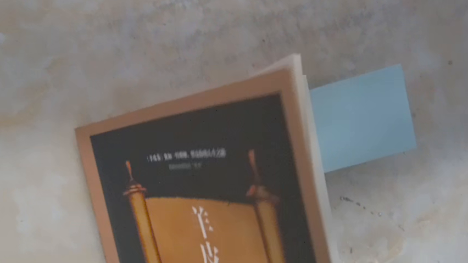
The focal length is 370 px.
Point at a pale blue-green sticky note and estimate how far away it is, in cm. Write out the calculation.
Pixel: (362, 113)
Opposite edges: (351, 77), (373, 158)
Size in the image = √((373 − 351)² + (158 − 77)²) = 84 px
Physical size ≈ 5.4 cm
Depth = focal length × physical size ÷ size in the image = 370 × 5.4 ÷ 84 = 23.8 cm
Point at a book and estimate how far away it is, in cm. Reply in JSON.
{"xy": [205, 175], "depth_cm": 16.1}
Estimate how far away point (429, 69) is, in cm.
25.6
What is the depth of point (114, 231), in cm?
21.4
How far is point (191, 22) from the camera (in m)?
0.23
